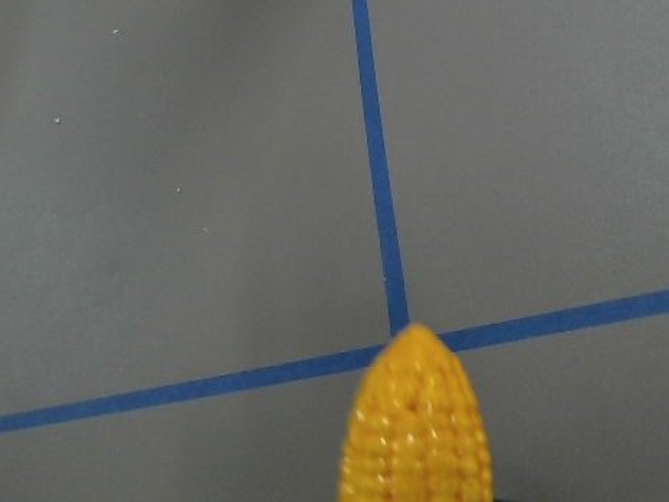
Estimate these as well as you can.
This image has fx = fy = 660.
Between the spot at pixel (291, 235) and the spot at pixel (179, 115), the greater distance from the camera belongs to the spot at pixel (179, 115).
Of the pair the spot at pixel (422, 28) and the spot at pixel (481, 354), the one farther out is the spot at pixel (422, 28).
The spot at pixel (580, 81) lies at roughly 0.347 metres from the camera.
